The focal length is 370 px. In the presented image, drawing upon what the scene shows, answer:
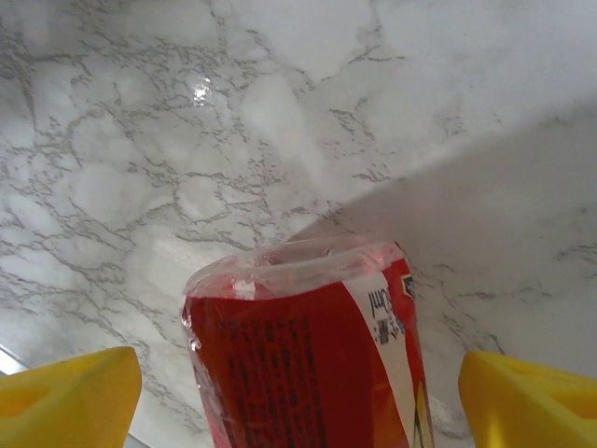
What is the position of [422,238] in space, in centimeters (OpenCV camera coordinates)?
(4.2, 0.4, 12.5)

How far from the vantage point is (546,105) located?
11.6cm

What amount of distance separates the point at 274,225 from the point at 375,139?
46 mm

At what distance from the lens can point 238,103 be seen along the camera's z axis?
0.427ft

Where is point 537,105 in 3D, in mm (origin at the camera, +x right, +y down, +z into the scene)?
(77, -39, 116)

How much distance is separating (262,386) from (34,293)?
0.419 feet

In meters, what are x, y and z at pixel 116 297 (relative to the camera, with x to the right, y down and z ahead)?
(-0.072, 0.028, 0.144)

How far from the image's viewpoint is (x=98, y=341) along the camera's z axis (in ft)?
0.483

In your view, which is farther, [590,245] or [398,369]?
[590,245]

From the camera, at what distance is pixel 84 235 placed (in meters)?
0.144

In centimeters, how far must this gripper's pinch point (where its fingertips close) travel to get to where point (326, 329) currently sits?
2.8

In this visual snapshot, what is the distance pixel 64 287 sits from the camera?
0.483 ft

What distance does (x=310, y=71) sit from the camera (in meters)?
0.126

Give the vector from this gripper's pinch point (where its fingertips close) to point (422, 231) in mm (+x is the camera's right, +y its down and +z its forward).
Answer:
(42, -34, 32)

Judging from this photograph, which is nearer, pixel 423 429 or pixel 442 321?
pixel 423 429

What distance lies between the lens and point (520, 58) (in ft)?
0.380

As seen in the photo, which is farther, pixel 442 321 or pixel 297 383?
pixel 442 321

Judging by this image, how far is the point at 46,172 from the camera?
5.66 inches

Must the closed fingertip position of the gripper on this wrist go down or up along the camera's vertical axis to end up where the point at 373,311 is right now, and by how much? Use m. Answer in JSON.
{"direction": "up", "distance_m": 0.019}

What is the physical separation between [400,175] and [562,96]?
0.055m

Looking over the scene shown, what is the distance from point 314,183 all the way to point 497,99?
0.065 m

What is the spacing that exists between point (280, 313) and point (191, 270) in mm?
77

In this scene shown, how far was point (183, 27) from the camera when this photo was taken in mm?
131

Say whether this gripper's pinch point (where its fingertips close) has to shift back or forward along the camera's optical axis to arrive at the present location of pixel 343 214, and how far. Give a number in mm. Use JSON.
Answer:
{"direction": "forward", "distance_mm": 35}
